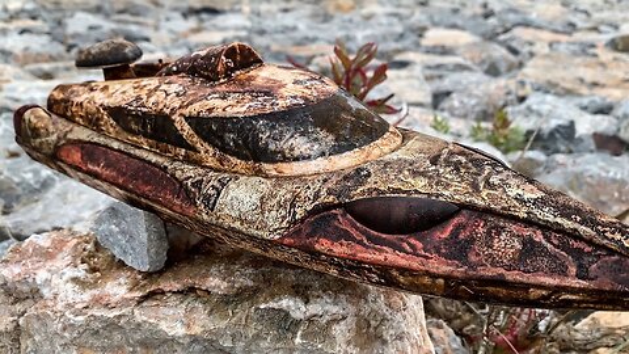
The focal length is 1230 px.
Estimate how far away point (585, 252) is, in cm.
48.4
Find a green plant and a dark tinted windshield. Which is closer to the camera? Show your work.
Green plant: pixel (359, 75), depth ≈ 76.2 cm
Dark tinted windshield: pixel (294, 131), depth ≈ 51.9 cm
Compare the depths: 51.9 < 76.2
Answer: dark tinted windshield
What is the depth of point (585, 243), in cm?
48.4
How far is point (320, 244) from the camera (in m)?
0.501
